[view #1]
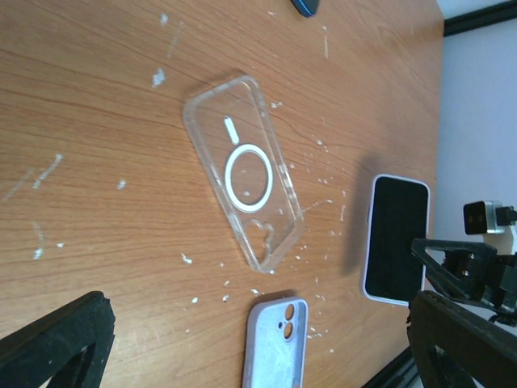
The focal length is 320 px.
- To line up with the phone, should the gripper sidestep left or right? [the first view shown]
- right
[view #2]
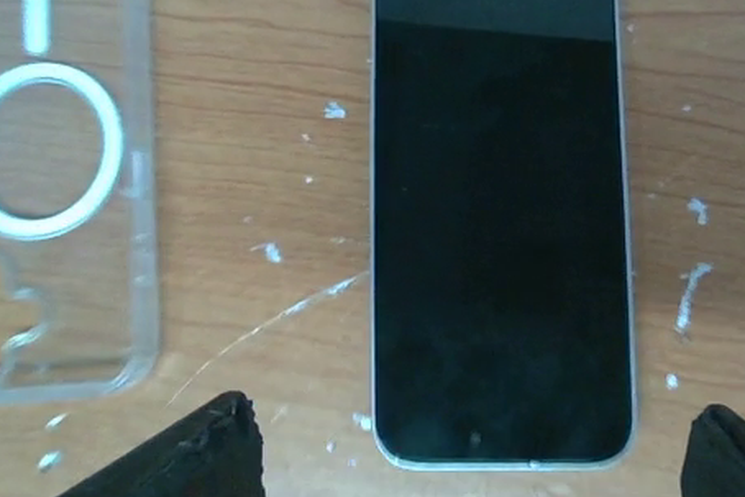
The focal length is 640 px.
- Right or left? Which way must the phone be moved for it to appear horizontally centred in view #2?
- left
